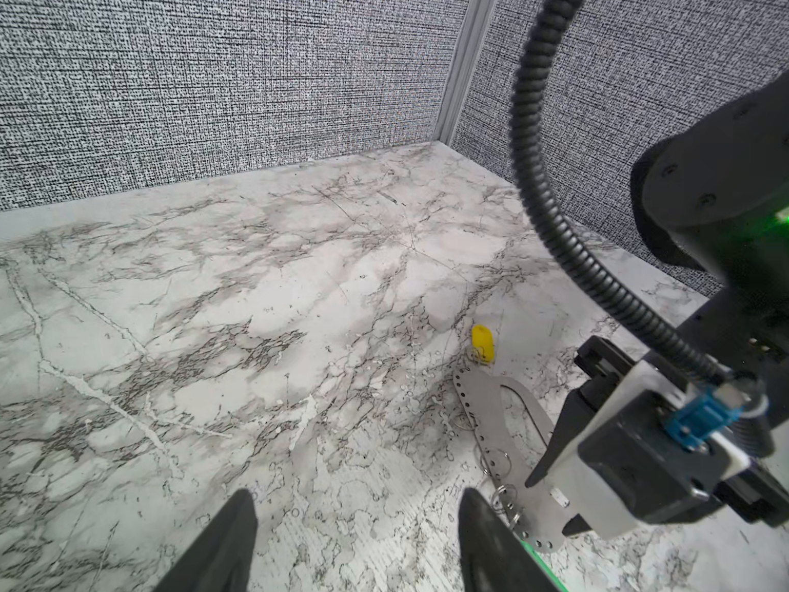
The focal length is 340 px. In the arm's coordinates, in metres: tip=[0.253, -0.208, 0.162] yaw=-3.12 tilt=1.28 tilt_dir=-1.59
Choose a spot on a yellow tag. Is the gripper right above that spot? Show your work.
Yellow tag: pixel (483, 343)
Where the gripper would land: below the image
Error right in the image ≈ 0.166 m
Error up in the image ≈ 0.208 m
Image right, in the arm's axes = (cos(yaw), sin(yaw)) = (cos(-3.12), sin(-3.12)) = (-1.000, -0.022)
Image up, in the arm's axes = (-sin(yaw), cos(yaw)) = (0.022, -1.000)
Move = error right · image right + error up · image up = 0.166 · (-1.000, -0.022) + 0.208 · (0.022, -1.000) = (-0.161, -0.212) m
New position = tip + move = (0.253, -0.208) + (-0.161, -0.212) = (0.092, -0.420) m
Distance to move = √((-0.161)² + (-0.212)²) = 0.266 m
Lined up (within 0.02 m)? 0.266 ≥ 0.02, so no
